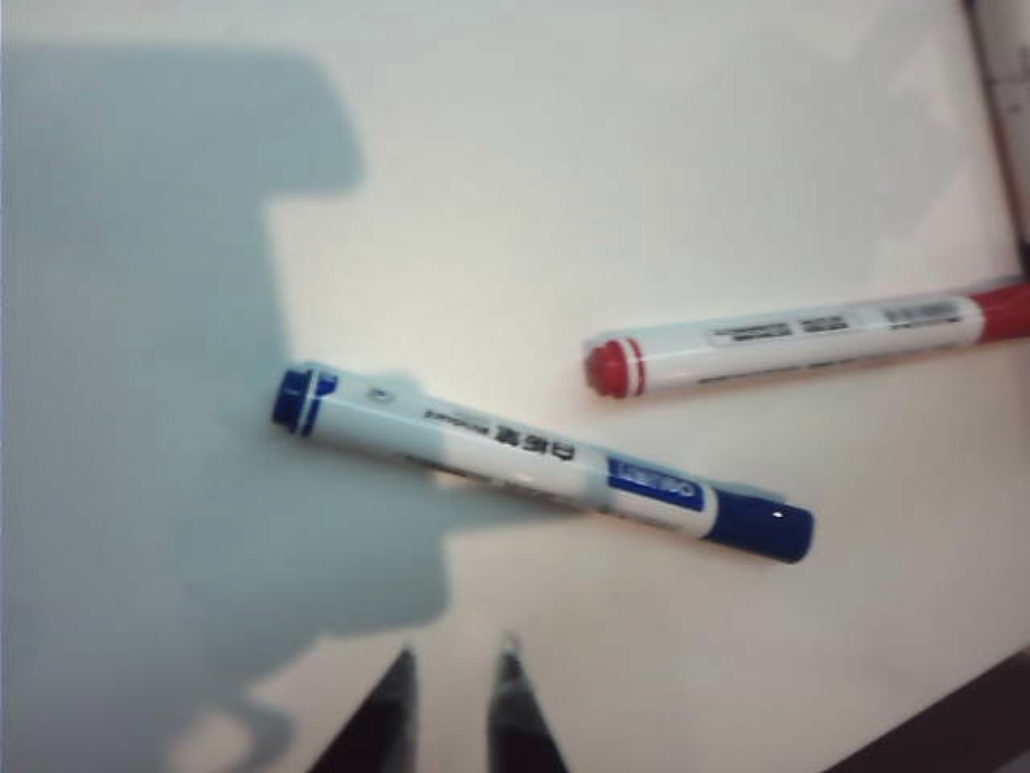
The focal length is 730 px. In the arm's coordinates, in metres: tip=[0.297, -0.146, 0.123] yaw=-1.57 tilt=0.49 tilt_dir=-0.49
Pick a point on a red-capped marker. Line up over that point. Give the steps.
Red-capped marker: at (638, 361)
Going straight down, the gripper lands at: (404, 510)
Gap right in the picture ≈ 0.055 m
Gap up in the picture ≈ 0.039 m
Picture right, in the arm's axes = (cos(yaw), sin(yaw)) = (cos(-1.57), sin(-1.57)) = (0.001, -1.000)
Picture up, in the arm's axes = (-sin(yaw), cos(yaw)) = (1.000, 0.001)
Move = gap right × picture right + gap up × picture up = 0.055 × (0.001, -1.000) + 0.039 × (1.000, 0.001) = (0.039, -0.055) m
Goal = tip + move = (0.297, -0.146) + (0.039, -0.055) = (0.336, -0.201) m
Distance to move = √(0.039² + (-0.055)²) = 0.067 m
Lined up already (within 0.02 m)? 0.067 ≥ 0.02, so no
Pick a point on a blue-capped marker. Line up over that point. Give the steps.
Blue-capped marker: at (330, 406)
Going straight down, the gripper lands at: (404, 510)
Gap right in the picture ≈ -0.018 m
Gap up in the picture ≈ 0.028 m
Picture right, in the arm's axes = (cos(yaw), sin(yaw)) = (cos(-1.57), sin(-1.57)) = (0.001, -1.000)
Picture up, in the arm's axes = (-sin(yaw), cos(yaw)) = (1.000, 0.001)
Move = gap right × picture right + gap up × picture up = -0.018 × (0.001, -1.000) + 0.028 × (1.000, 0.001) = (0.028, 0.018) m
Goal = tip + move = (0.297, -0.146) + (0.028, 0.018) = (0.325, -0.128) m
Distance to move = √(0.028² + 0.018²) = 0.033 m
Lined up already (within 0.02 m)? 0.033 ≥ 0.02, so no
